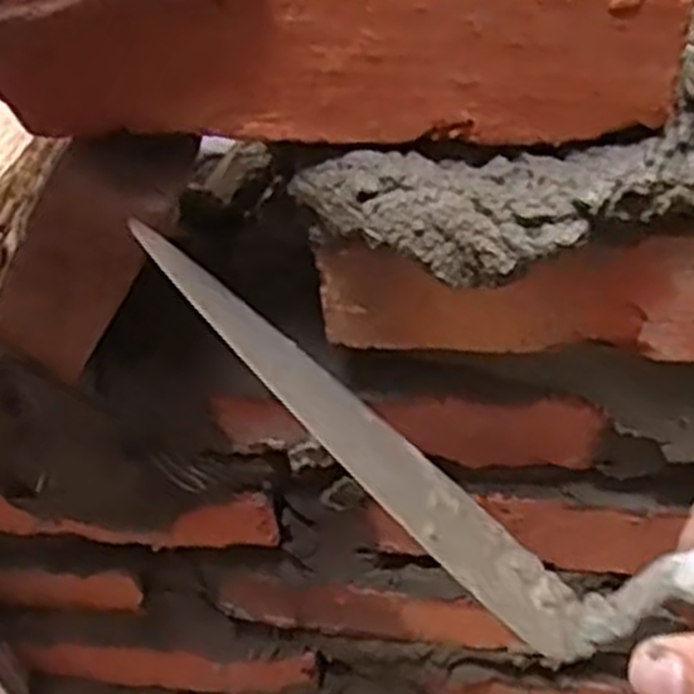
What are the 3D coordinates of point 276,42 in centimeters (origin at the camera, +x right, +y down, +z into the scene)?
(-1.8, -7.8, 25.5)

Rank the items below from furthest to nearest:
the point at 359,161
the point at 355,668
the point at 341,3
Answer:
the point at 355,668 → the point at 359,161 → the point at 341,3

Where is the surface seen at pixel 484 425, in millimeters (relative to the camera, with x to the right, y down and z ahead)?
(50, 28, 357)

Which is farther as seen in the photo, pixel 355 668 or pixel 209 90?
pixel 355 668

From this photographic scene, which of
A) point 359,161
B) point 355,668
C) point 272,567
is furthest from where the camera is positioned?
point 355,668

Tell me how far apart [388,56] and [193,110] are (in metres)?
0.057

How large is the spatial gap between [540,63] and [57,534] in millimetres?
306

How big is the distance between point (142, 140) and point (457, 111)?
0.093 metres

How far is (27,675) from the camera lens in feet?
1.771

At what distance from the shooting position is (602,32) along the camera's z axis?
244 mm

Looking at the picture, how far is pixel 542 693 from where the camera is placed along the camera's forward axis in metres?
0.490

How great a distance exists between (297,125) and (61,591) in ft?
0.973

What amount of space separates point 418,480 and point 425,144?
9.3cm

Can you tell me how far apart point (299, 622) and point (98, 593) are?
96 millimetres

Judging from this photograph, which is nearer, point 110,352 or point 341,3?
point 341,3

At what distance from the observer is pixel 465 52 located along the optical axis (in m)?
0.252

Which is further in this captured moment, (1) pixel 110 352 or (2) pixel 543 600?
(1) pixel 110 352

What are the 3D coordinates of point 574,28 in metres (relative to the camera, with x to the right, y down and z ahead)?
(0.057, -0.079, 0.245)

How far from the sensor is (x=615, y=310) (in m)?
0.303

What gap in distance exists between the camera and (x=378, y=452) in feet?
0.879

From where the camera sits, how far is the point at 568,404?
0.343m

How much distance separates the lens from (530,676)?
47.9 cm

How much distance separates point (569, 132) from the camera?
0.866 ft
